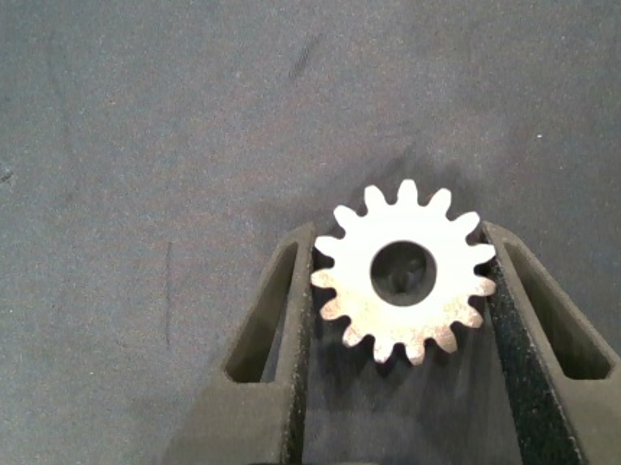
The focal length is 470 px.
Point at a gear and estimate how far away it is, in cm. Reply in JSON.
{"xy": [402, 279], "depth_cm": 12.4}
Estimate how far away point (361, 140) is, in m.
0.129
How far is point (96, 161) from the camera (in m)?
0.134
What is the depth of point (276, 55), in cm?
12.9
